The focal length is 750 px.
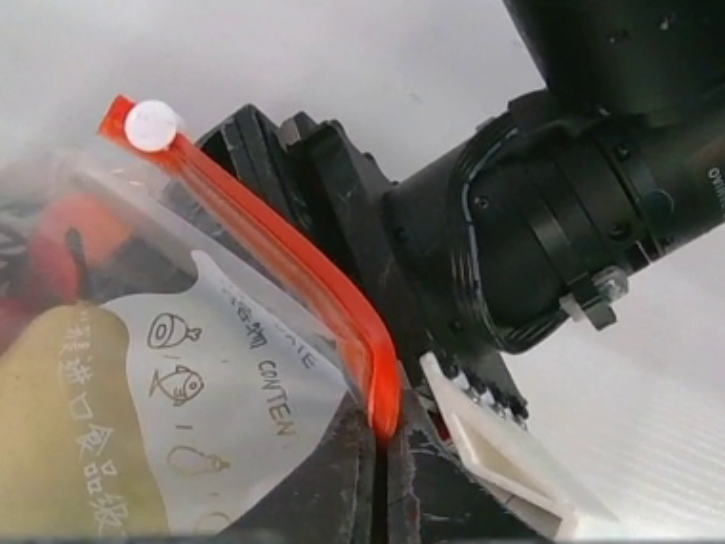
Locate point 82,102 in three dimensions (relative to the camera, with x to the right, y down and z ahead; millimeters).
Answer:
(-133, -81, 365)

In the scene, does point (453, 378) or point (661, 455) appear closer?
point (453, 378)

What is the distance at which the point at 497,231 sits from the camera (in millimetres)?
188

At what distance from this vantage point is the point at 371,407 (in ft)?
0.406

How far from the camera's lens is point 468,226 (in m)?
0.186

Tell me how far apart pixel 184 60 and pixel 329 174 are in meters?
0.212

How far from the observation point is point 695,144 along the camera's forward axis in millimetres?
174

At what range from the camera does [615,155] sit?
177 millimetres

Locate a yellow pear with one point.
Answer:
[29, 432]

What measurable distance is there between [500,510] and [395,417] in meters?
0.039

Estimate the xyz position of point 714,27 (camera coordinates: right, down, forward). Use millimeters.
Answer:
(67, -46, 140)

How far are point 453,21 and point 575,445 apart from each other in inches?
9.32

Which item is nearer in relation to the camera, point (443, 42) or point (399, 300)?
point (399, 300)

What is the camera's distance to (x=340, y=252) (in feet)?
0.646

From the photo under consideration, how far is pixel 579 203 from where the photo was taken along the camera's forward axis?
7.17 inches

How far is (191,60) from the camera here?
0.383 meters

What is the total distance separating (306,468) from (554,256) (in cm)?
10.7

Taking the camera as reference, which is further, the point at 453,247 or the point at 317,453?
the point at 453,247
